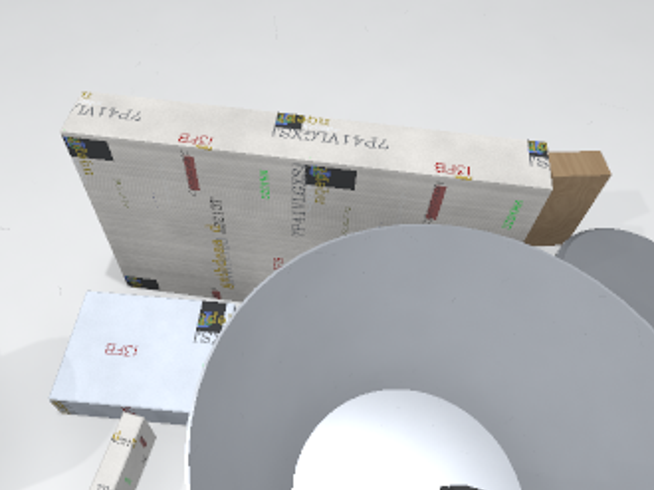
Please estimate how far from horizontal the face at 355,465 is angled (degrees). around 0 deg
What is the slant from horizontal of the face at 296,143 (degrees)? around 0 deg
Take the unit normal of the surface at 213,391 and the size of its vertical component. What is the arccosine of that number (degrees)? around 76 deg
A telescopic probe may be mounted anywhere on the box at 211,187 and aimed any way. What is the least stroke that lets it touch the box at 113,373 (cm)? around 1.4 cm
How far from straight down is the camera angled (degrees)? around 37 deg
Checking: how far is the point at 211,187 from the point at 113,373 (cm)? around 12.4 cm
